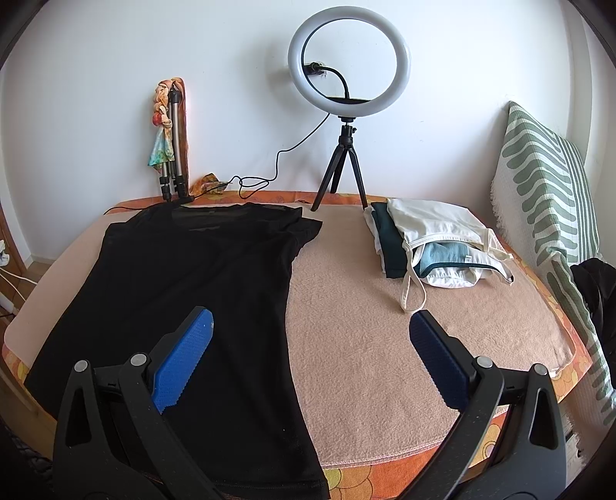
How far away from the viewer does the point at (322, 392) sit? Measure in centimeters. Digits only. 20.2
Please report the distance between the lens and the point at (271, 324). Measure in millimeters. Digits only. 266
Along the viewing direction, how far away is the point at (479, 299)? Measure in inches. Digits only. 12.1
